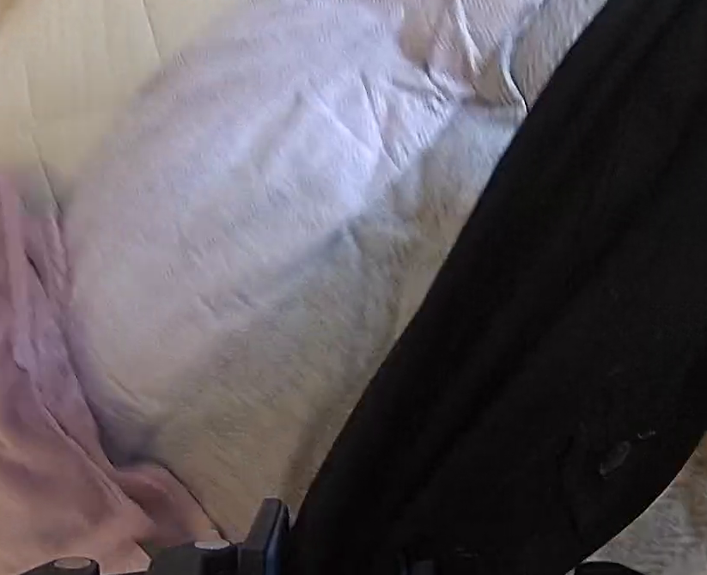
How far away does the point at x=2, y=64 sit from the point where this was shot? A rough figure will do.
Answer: Approximately 63 centimeters.
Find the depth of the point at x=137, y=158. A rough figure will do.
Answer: Approximately 60 centimeters.
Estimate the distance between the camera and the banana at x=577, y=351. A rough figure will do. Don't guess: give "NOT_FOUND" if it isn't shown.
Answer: NOT_FOUND
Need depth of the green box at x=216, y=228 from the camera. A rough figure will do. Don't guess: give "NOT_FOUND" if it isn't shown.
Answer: NOT_FOUND
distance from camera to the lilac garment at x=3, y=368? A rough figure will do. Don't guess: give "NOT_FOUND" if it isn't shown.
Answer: Approximately 51 centimeters.
